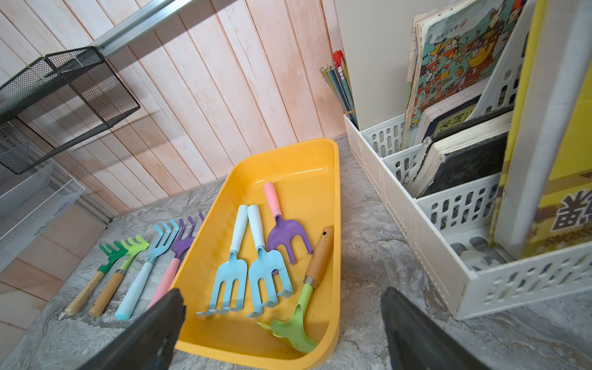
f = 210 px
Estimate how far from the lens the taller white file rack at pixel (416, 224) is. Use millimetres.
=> 236 millimetres
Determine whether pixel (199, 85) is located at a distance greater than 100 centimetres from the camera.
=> no
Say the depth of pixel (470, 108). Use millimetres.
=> 259 millimetres
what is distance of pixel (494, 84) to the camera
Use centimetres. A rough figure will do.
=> 23 centimetres
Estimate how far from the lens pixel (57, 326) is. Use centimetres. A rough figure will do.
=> 46 centimetres
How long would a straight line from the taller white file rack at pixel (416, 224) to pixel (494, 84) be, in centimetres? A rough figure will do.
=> 17 centimetres
